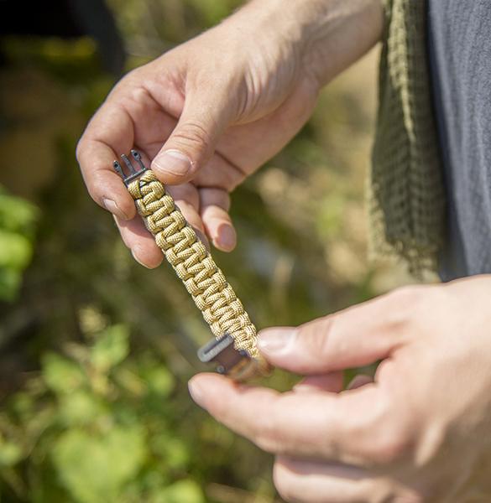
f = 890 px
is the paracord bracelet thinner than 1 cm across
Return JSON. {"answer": false}
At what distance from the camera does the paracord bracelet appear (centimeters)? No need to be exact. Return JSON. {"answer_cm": 51}
